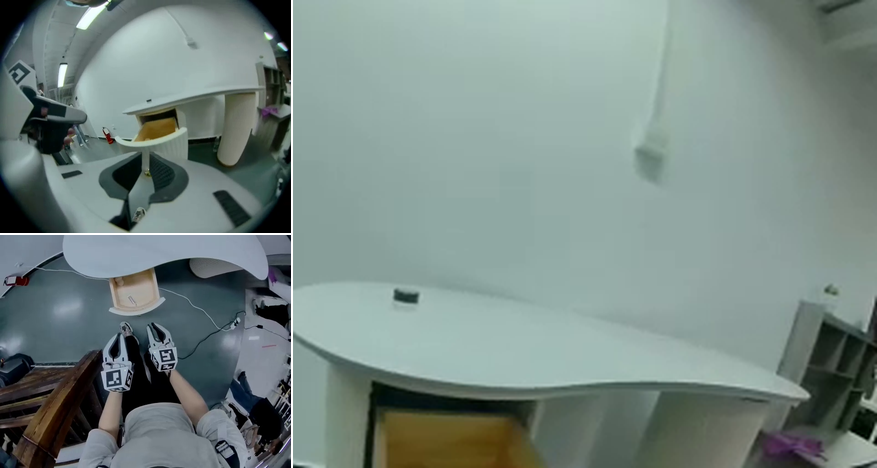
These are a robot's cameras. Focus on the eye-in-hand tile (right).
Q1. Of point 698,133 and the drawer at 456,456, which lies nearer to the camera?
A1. The drawer at 456,456

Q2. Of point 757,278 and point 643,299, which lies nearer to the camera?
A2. Point 643,299

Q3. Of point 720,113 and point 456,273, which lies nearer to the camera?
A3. Point 456,273

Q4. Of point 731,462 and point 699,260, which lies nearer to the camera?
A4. Point 731,462

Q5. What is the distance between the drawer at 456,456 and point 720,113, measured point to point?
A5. 1313 millimetres

